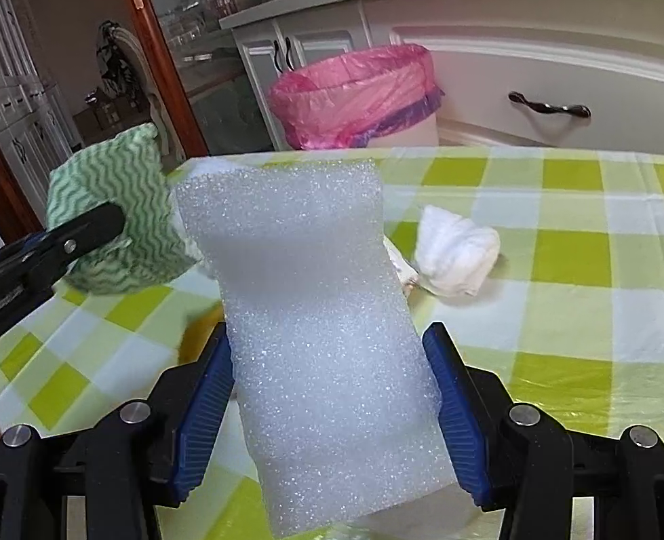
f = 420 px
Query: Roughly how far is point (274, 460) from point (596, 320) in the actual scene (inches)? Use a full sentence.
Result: The direct distance between point (274, 460) and point (596, 320) works out to 7.9 in.
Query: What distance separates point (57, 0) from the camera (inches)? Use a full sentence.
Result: From the viewpoint of this photo, point (57, 0) is 136.2 in away.
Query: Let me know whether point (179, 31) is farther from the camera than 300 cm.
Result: no
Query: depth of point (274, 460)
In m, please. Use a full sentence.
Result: The estimated depth of point (274, 460) from the camera is 0.107 m.
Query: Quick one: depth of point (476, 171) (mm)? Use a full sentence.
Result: The z-distance from the camera to point (476, 171) is 371 mm.
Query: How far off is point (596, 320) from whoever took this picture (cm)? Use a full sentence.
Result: The z-distance from the camera to point (596, 320) is 21.0 cm.
